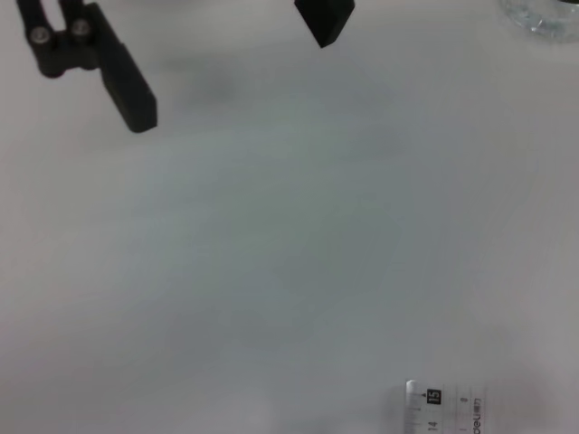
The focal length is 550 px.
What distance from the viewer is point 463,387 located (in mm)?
217

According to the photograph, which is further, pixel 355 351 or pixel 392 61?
pixel 392 61

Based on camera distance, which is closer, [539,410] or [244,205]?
[539,410]

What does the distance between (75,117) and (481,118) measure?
201 mm

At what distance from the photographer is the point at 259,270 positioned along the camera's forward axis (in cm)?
24.1

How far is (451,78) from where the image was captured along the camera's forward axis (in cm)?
27.8

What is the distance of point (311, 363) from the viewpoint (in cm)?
22.4

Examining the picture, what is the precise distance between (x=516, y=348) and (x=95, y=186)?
0.653 feet

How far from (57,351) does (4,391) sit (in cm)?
2.5

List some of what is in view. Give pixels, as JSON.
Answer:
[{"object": "clear ruler", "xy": [443, 410]}]

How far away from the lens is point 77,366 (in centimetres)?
22.7

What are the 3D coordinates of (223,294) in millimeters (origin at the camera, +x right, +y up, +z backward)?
(-31, -33, -237)

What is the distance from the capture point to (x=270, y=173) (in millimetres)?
260

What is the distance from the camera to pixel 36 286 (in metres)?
0.24

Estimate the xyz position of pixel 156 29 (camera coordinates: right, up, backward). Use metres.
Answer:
(-0.075, 0.102, -0.297)

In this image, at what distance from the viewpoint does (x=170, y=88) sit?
28.1cm

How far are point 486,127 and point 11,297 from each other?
0.23m
